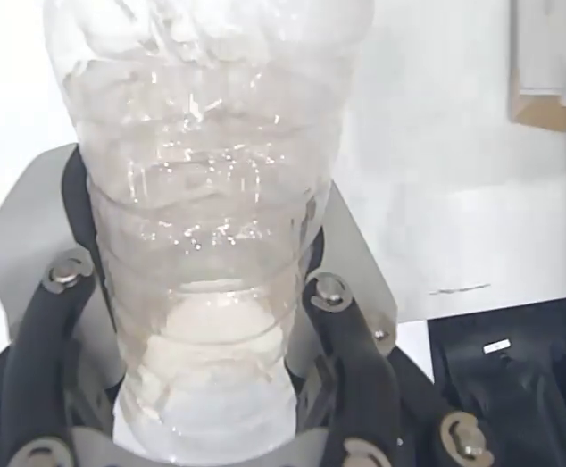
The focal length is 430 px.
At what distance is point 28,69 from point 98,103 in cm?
17.3

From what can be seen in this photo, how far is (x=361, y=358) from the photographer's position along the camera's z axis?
0.08 m

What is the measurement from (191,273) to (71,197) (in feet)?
0.12

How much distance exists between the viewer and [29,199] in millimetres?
93

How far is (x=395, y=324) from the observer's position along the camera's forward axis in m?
0.10

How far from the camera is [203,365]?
0.353ft

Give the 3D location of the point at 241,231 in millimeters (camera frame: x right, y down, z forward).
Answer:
(-9, 0, 90)

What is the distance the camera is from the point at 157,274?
0.09 metres

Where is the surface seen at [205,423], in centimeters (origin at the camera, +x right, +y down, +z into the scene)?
(-2.1, 5.1, 11.9)

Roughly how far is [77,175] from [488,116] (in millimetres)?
226

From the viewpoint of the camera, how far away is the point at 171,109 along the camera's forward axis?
0.241ft

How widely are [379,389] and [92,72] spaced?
0.08m

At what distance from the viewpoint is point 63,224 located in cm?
9.1

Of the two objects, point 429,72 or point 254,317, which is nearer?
point 254,317

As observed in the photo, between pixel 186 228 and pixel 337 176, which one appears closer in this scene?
pixel 186 228

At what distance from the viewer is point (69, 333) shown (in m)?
0.08

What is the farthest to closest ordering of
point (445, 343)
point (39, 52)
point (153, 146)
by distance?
point (445, 343), point (39, 52), point (153, 146)

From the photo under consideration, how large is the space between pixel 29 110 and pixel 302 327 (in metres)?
0.20

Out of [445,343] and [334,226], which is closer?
[334,226]

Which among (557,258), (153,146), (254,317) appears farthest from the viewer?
(557,258)

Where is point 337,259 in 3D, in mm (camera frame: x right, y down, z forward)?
(13, 6, 107)

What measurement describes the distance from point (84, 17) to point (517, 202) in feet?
0.87

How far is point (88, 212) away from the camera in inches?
3.78
